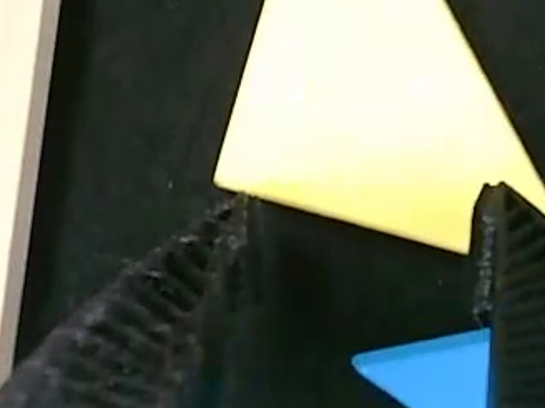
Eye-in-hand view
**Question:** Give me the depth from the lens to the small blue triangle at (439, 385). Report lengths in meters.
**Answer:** 0.137 meters

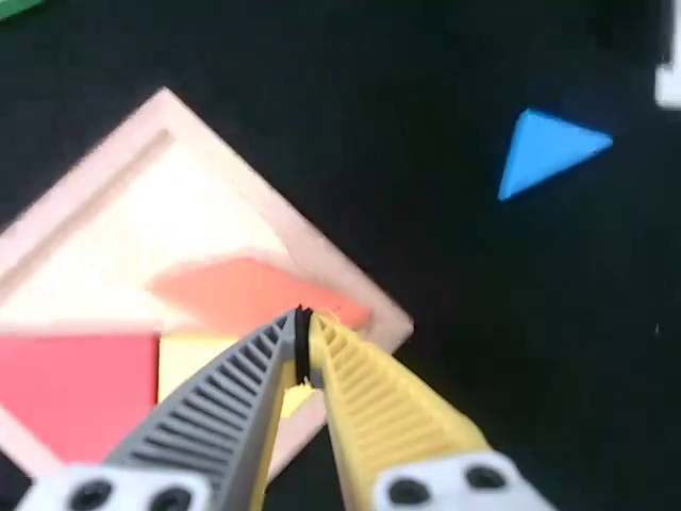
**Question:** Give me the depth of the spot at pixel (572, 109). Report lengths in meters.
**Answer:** 0.177 meters

